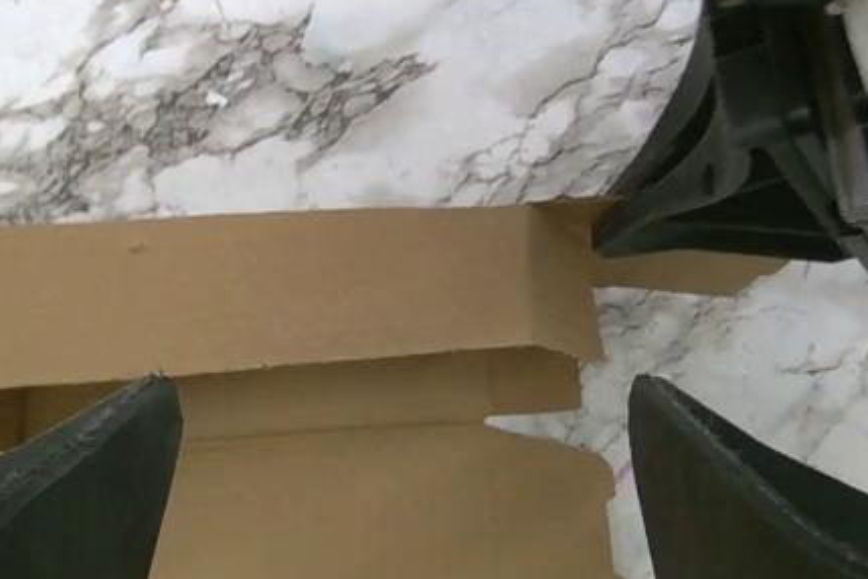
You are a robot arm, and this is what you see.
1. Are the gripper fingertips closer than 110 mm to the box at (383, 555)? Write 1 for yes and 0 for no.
0
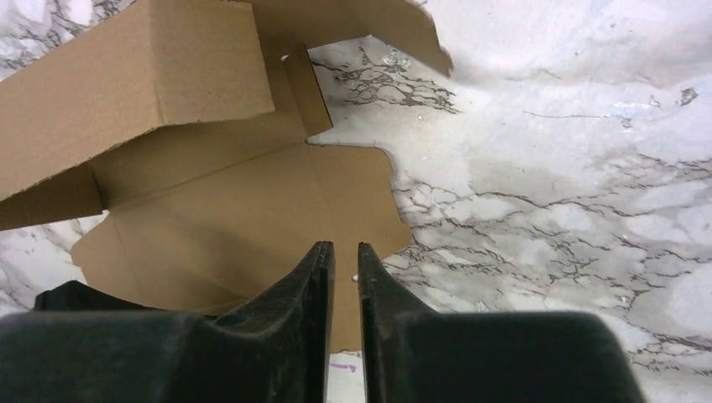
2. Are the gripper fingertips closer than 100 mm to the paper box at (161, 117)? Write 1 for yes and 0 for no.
1
